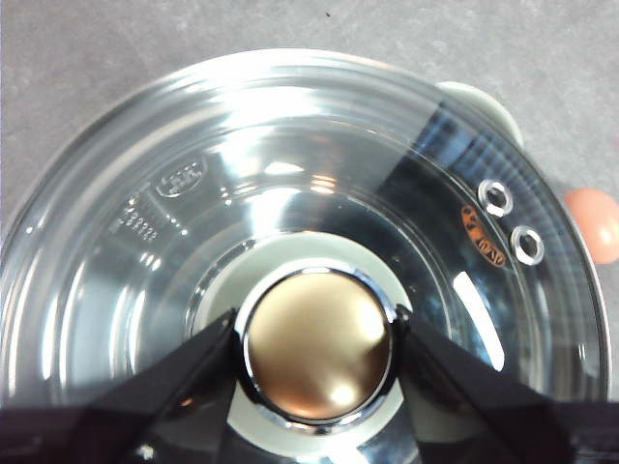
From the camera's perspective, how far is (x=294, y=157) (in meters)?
0.203

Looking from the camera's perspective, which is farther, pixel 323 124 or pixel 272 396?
pixel 323 124

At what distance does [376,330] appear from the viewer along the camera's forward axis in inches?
4.94

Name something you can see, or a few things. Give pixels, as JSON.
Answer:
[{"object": "lid", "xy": [290, 173]}]

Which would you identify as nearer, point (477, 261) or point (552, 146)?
point (477, 261)

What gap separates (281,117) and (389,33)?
9.44 inches

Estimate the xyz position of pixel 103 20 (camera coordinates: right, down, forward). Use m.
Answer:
(-0.175, -0.174, 0.362)

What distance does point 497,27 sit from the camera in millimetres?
394

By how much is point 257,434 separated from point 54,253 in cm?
9.8

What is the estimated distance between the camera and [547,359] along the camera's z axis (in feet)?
0.600

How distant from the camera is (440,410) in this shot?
11.2 cm

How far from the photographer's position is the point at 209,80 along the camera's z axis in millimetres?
178

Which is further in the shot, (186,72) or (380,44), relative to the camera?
(380,44)

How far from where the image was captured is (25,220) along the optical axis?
0.505 ft

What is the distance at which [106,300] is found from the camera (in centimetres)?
17.8

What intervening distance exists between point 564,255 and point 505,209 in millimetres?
30

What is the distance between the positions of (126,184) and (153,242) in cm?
2.8

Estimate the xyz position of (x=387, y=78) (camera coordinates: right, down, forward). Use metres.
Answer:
(0.031, -0.067, 0.191)
